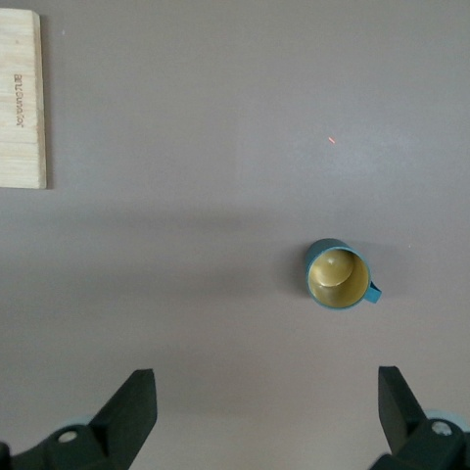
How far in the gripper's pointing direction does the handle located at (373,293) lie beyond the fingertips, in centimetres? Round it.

About 33 cm, forward only.

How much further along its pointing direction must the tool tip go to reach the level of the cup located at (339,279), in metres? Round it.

0.40 m along the approach axis.

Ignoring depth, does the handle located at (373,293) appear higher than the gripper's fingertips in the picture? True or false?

True.

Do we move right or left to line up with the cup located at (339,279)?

Right, I think.

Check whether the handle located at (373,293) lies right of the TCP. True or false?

True

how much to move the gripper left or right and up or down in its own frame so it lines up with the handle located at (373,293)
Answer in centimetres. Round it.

It's 12 cm to the right and 5 cm down in the gripper's frame.

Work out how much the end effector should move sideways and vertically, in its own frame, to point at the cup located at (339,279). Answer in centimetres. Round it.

To center the cup located at (339,279) on the tool axis, the gripper moves 9 cm to the right and 5 cm down.

